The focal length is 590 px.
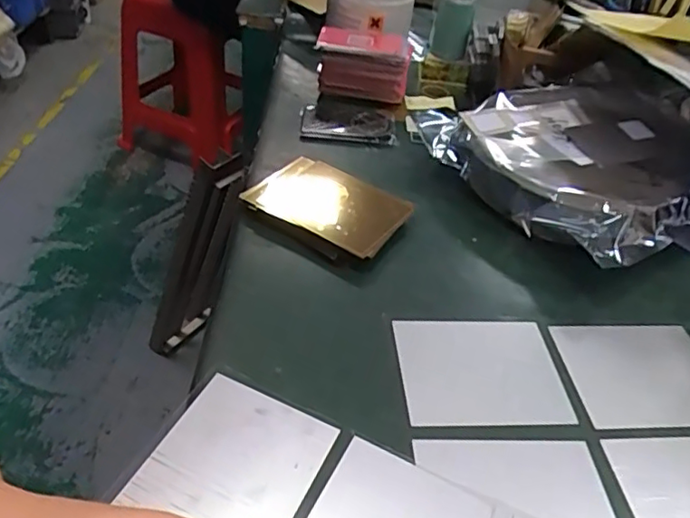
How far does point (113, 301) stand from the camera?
137.9cm

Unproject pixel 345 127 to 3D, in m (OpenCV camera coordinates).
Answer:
(0.000, -0.127, 0.570)

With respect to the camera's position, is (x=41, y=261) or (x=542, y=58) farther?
(x=41, y=261)

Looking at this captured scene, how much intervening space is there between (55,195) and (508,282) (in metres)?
1.52

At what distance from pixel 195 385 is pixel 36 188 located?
1528 mm

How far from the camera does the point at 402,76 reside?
0.60 meters

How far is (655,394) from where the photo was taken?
14.10 inches

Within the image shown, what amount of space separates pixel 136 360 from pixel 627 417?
1109 mm

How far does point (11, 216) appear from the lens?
1545 mm

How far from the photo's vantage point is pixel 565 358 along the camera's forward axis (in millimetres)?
380

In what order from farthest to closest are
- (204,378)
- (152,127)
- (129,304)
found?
(152,127)
(129,304)
(204,378)

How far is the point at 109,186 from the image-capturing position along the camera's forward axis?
1693 millimetres

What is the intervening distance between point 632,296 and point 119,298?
48.01 inches

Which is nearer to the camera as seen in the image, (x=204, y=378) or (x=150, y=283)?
(x=204, y=378)

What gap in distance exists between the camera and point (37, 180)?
1.67 metres

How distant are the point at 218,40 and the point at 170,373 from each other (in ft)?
2.77

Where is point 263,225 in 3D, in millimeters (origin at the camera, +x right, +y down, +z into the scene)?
(-62, -26, 448)

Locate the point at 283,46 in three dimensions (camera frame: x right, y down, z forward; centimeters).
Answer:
(-7.5, -25.9, 72.2)

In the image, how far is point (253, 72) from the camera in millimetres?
801

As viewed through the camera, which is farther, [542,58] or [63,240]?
[63,240]

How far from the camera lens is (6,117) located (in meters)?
1.80

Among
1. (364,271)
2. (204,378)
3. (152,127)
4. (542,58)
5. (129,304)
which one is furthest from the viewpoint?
(152,127)

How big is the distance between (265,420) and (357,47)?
41.9 centimetres
